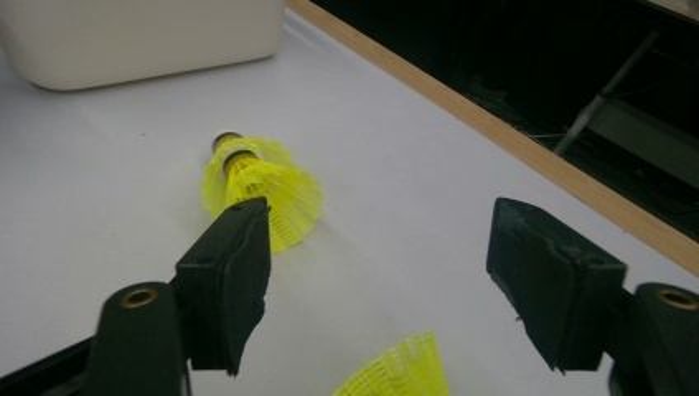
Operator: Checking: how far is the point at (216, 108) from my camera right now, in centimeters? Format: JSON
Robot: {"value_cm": 32.9}
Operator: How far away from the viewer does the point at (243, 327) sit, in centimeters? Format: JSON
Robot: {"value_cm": 7.5}
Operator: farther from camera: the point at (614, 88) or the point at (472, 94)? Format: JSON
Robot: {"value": "point at (472, 94)"}
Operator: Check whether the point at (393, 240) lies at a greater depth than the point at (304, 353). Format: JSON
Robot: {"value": true}
